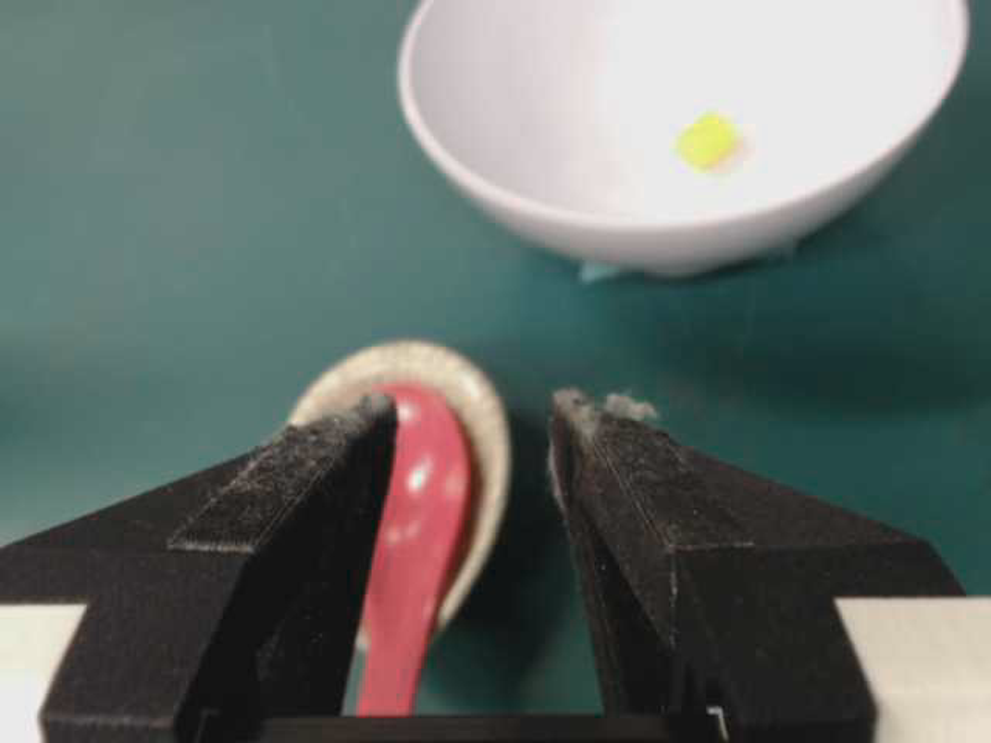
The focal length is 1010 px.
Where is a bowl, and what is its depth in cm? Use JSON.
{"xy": [552, 107], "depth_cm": 32.3}
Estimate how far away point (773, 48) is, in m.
0.319
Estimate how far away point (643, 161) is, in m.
0.320
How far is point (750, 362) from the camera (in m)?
0.287
